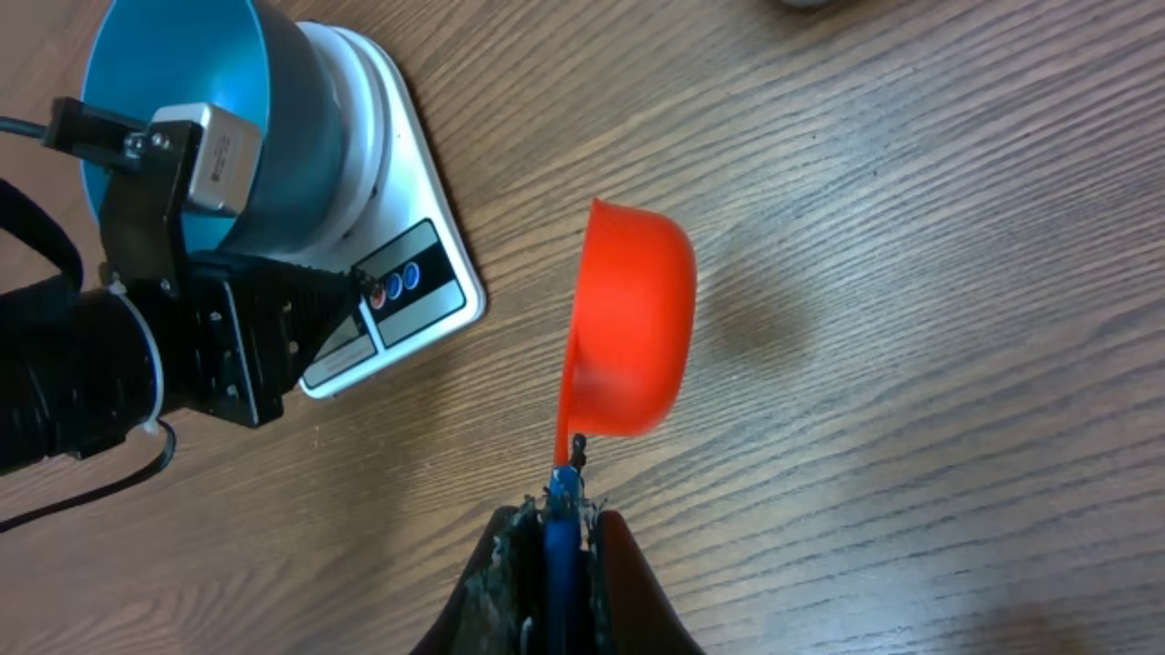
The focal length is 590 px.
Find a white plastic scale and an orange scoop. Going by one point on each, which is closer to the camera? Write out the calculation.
White plastic scale: pixel (390, 228), depth ≈ 34.6 cm
Orange scoop: pixel (628, 337), depth ≈ 13.6 cm
Depths: 13.6 < 34.6
Closer to the camera: orange scoop
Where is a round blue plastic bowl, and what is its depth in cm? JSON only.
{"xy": [184, 51], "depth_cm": 36.0}
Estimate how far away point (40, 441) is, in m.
0.198
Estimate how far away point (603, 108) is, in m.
0.310
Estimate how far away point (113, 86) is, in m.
0.349
